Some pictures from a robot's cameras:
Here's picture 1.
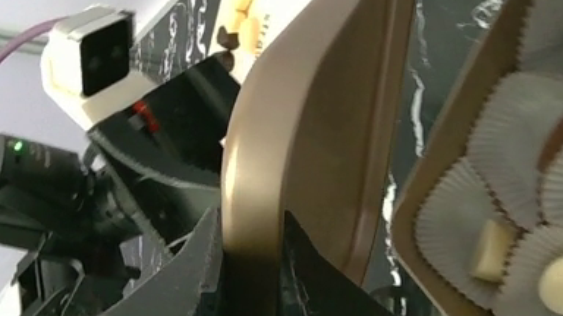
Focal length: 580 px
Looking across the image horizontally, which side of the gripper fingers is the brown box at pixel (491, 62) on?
right
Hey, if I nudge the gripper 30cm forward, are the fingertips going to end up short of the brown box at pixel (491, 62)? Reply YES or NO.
NO
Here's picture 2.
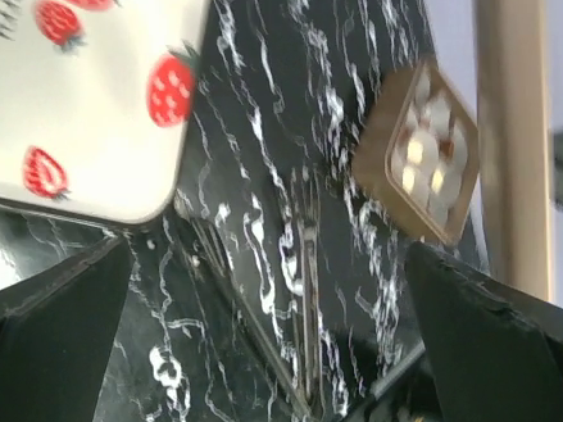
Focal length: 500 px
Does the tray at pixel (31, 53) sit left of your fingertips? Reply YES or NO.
YES
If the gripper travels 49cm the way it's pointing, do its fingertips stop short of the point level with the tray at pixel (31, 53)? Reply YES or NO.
NO
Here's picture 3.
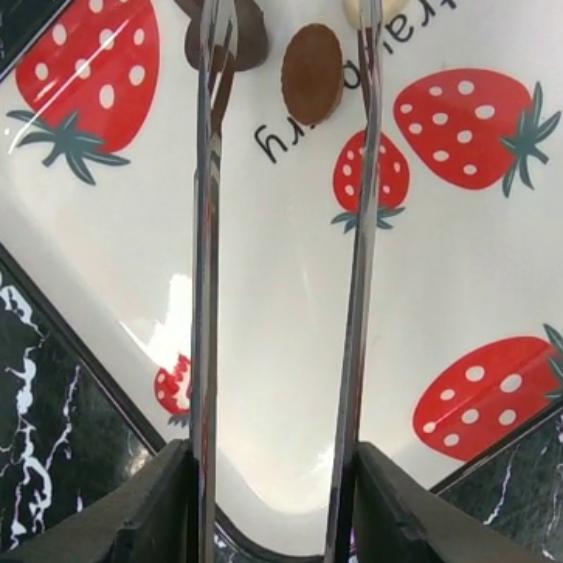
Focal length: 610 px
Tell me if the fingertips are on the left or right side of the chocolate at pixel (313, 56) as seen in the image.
left
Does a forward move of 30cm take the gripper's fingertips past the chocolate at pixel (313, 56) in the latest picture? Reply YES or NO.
YES
